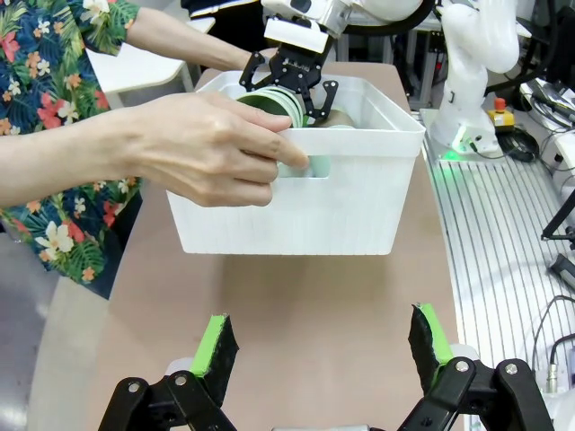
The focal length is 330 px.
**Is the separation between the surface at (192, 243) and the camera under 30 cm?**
no

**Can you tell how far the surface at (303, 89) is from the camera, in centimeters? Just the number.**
44.7

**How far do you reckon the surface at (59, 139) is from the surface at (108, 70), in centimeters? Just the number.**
121.3

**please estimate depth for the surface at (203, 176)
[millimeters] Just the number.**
223

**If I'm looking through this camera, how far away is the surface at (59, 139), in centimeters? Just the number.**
21.5

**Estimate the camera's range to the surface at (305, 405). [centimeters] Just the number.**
40.9

